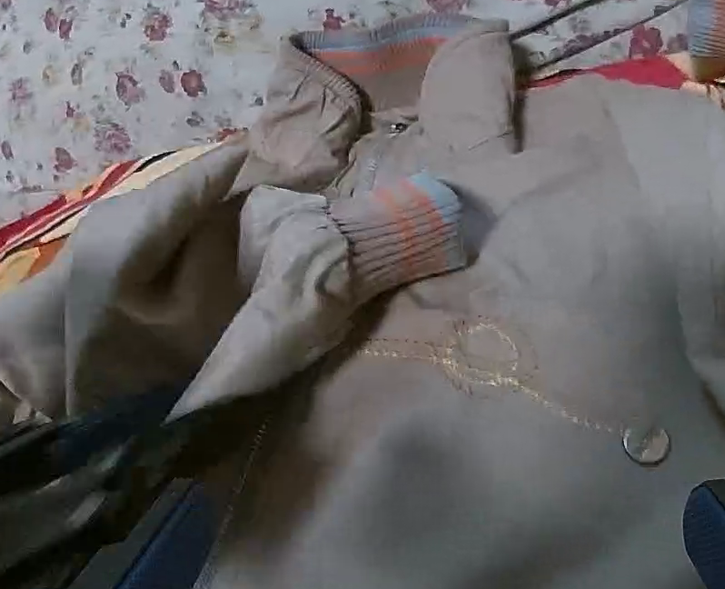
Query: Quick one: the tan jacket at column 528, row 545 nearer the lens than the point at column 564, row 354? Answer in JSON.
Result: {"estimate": true}
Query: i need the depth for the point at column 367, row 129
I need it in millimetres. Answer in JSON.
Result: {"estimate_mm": 338}
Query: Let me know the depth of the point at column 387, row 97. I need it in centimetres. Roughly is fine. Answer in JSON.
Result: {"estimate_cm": 34}
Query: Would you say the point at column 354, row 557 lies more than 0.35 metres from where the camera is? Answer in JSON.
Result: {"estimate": false}
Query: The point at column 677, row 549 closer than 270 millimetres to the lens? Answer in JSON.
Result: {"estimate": true}
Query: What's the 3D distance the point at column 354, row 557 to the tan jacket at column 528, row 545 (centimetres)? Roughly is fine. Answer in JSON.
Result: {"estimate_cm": 6}
